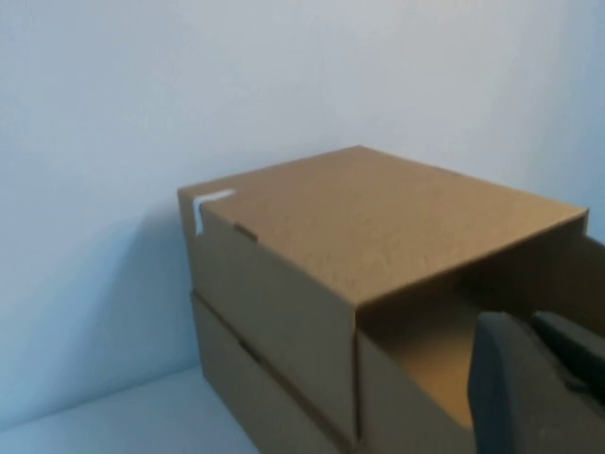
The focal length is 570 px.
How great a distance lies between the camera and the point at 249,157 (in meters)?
0.497

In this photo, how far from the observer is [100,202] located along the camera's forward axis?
1.465 ft

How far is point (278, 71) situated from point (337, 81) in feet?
0.205

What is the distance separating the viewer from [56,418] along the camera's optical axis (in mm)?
486

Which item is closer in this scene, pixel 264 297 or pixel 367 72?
pixel 264 297

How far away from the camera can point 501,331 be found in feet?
0.347

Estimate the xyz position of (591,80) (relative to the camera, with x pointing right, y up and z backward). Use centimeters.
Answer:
(37.0, 19.3, -72.5)

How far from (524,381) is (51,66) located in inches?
15.31

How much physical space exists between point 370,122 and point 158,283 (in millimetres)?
250

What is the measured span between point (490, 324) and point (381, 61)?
1.510 ft

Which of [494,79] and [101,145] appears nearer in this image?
[101,145]

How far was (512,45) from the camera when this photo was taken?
0.621 meters

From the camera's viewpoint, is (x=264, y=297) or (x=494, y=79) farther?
(x=494, y=79)

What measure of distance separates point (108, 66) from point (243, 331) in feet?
0.696

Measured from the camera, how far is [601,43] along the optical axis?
708 millimetres

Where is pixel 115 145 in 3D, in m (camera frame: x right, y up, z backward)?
(-0.136, 0.068, -0.435)

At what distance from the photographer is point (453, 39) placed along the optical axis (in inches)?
22.43

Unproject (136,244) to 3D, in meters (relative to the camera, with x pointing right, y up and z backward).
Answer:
(-0.132, -0.008, -0.475)

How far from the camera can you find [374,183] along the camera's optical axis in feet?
1.419

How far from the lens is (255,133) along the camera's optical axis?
49.1 cm

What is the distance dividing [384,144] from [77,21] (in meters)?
0.306
